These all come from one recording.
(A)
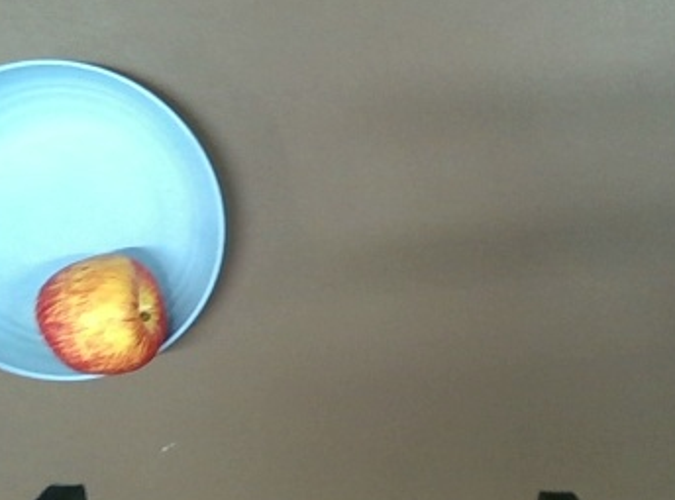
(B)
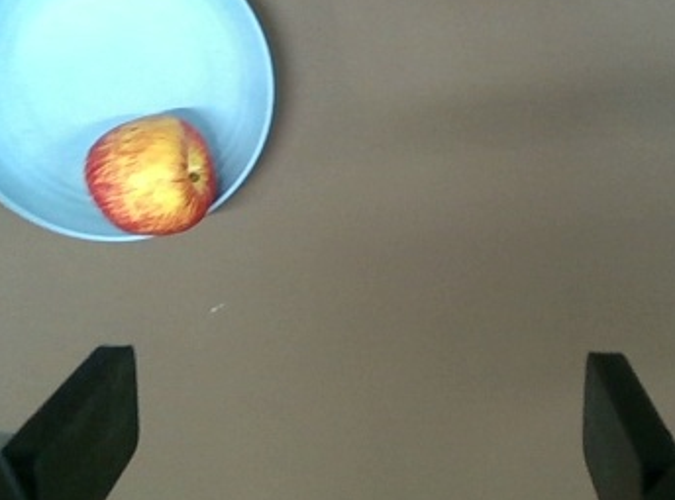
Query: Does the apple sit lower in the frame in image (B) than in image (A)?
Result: no
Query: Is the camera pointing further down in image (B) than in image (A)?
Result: yes
